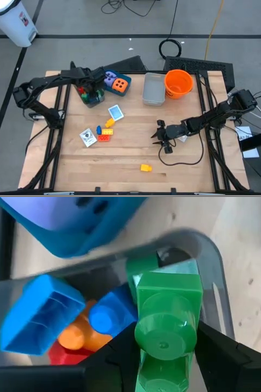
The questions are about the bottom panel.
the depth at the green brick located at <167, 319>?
~6.7 cm.
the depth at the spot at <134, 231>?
~18.4 cm.
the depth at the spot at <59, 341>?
~16.6 cm.
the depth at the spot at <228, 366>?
~6.1 cm.
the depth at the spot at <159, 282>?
~8.2 cm.
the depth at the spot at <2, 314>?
~17.0 cm.
